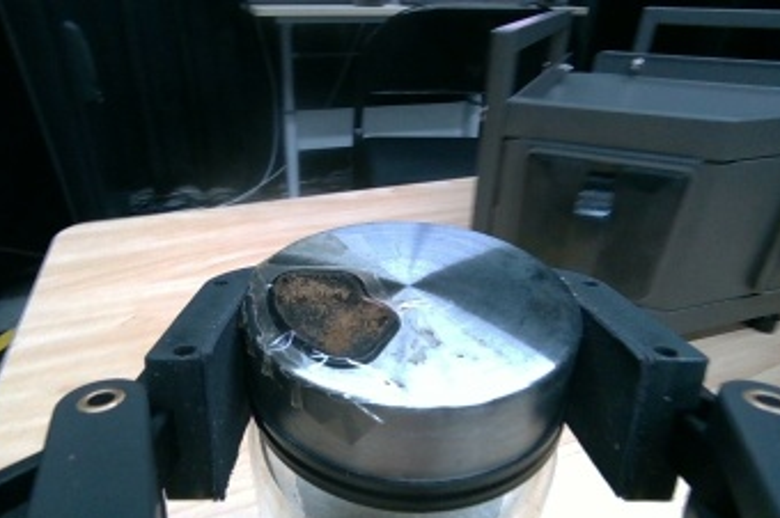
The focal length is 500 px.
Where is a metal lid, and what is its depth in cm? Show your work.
Position in the image: (414, 324)
Opposite edges: (255, 360), (570, 360)
Apparent size = 570 − 255 = 315 px
True size ≈ 4.5 cm
Distance = focal length × true size / apparent size = 500 × 4.5 / 315 = 7.1 cm
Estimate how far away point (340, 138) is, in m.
1.739
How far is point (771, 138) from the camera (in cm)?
22.9
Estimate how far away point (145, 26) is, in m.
1.851
